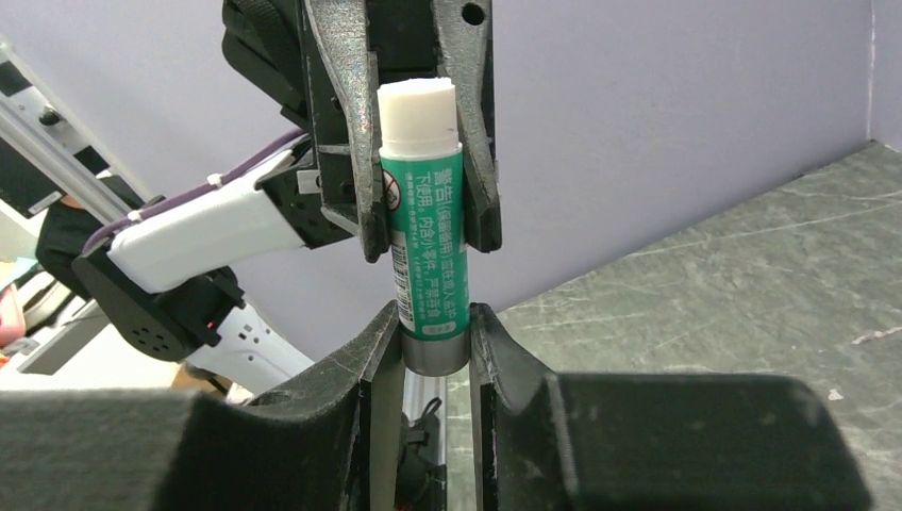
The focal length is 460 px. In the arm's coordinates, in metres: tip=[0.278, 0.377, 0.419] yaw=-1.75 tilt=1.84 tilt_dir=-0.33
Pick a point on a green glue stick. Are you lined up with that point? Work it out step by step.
Green glue stick: at (421, 154)
Spot straight below the gripper: below the image
Offset right in the image ≈ 0.026 m
Offset up in the image ≈ -0.018 m (as if seen from straight overhead; perspective puts the point's pixel above the landing spot)
Image right, in the arm's axes = (cos(yaw), sin(yaw)) = (cos(-1.75), sin(-1.75)) = (-0.178, -0.984)
Image up, in the arm's axes = (-sin(yaw), cos(yaw)) = (0.984, -0.178)
Move = offset right · image right + offset up · image up = 0.026 · (-0.178, -0.984) + (-0.018) · (0.984, -0.178) = (-0.022, -0.022) m
Goal = tip + move = (0.278, 0.377) + (-0.022, -0.022) = (0.256, 0.355) m
Length of the move = √((-0.022)² + (-0.022)²) = 0.031 m
Lined up (within 0.02 m)? 0.031 ≥ 0.02, so no
